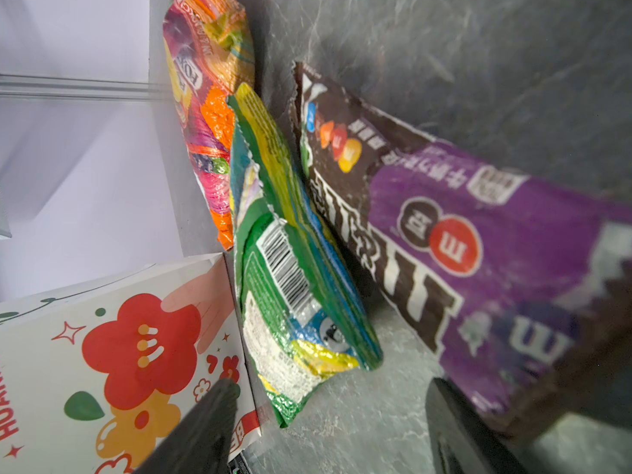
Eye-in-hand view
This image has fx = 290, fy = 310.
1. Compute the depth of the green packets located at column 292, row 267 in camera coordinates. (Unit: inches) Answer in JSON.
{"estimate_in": 3.9}
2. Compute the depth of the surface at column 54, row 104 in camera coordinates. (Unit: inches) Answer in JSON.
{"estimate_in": 26.2}
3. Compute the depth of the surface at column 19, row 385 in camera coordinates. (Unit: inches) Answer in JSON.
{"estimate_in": 8.1}
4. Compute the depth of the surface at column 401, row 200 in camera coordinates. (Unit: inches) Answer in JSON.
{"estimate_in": 2.5}
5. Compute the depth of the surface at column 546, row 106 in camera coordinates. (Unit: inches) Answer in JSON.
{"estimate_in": 2.3}
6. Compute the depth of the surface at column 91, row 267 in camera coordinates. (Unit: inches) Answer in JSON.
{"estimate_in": 26.5}
